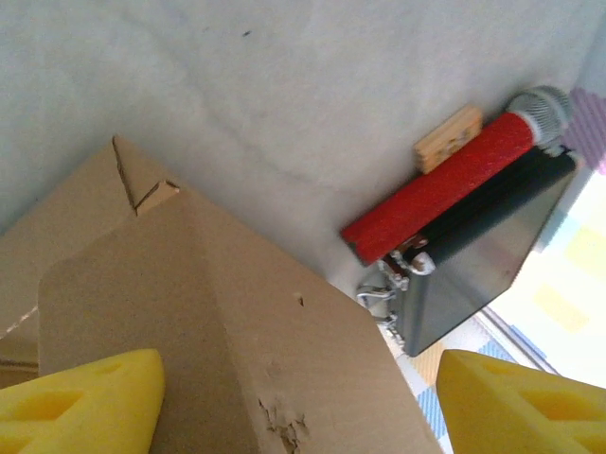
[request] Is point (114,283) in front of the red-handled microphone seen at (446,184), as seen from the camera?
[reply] Yes
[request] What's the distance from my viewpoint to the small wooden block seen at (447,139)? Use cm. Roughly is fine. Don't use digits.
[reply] Thirty centimetres
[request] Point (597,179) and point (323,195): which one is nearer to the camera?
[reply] Point (323,195)
